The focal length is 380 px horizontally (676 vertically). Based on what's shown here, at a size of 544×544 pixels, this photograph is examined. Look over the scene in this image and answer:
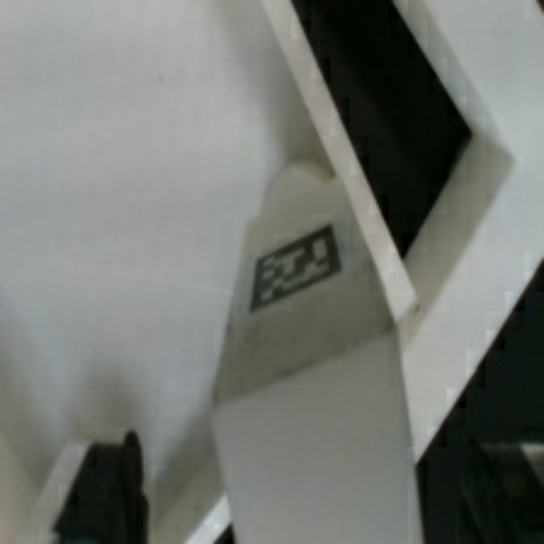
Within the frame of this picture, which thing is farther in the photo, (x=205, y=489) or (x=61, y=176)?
(x=205, y=489)

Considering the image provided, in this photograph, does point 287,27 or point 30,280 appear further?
point 30,280

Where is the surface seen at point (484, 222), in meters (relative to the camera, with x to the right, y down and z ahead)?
(0.063, -0.008, 0.117)

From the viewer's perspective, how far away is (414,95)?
0.135 meters

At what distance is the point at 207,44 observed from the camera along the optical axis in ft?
0.448

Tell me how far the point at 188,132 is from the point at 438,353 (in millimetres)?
98

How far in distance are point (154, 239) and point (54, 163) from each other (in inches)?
1.58

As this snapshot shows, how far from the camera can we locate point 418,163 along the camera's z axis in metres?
0.139

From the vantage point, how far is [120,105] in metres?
0.142

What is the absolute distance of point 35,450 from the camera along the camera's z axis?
16.8cm

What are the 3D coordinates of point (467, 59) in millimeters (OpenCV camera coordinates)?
(54, -33, 109)

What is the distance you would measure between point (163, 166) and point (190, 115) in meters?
0.015

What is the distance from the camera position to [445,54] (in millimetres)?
115

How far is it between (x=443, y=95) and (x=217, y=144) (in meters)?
0.081

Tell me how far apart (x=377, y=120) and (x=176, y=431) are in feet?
0.358

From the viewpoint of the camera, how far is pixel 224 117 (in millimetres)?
141

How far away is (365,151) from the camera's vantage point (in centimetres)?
14.0

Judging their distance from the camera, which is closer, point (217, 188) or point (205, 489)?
point (217, 188)

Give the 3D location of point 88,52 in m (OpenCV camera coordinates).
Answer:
(-0.068, -0.044, 0.139)

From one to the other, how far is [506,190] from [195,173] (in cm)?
10.4

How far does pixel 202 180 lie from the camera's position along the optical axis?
0.477ft
